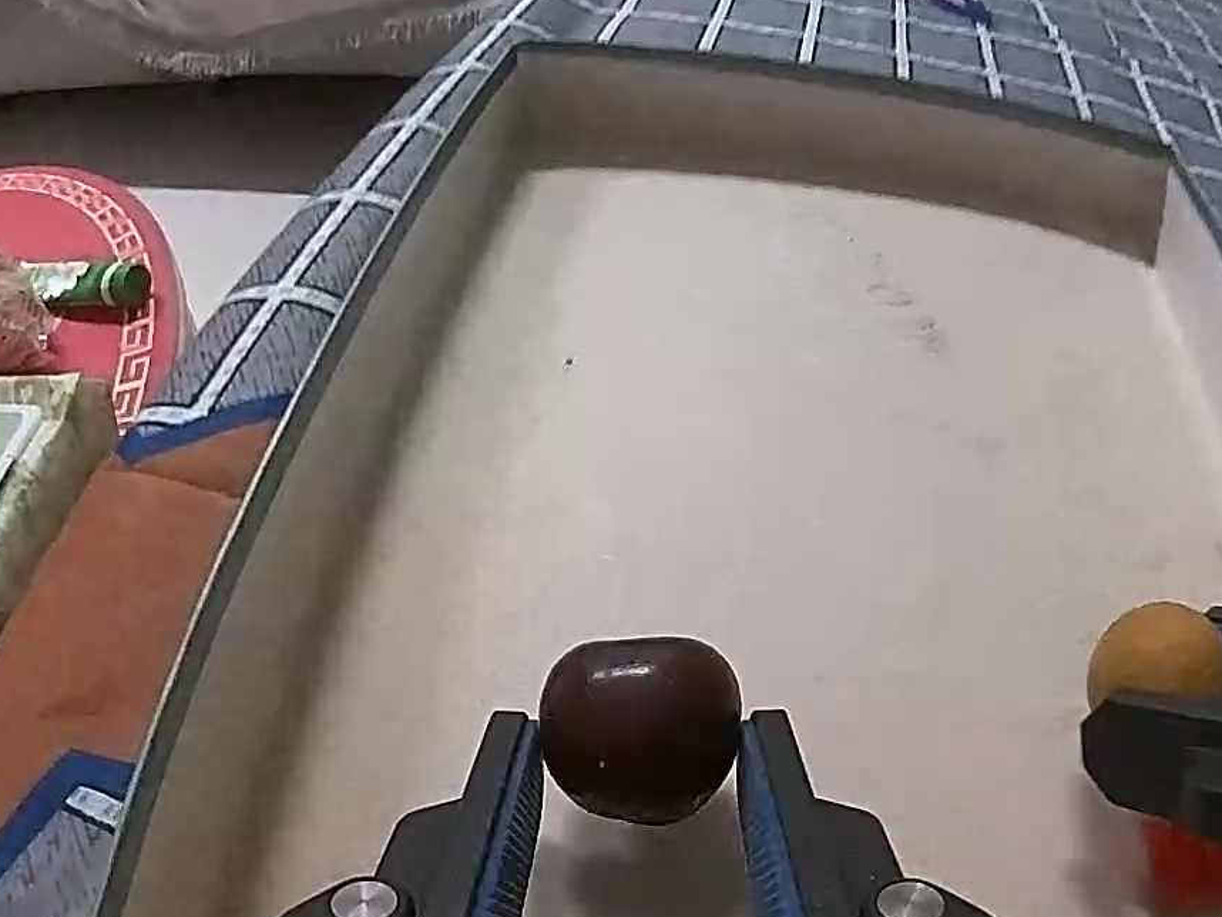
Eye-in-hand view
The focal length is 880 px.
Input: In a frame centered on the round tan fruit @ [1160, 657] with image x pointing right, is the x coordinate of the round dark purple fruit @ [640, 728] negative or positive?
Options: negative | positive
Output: negative
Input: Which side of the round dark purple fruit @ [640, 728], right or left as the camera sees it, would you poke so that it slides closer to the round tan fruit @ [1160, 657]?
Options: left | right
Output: left
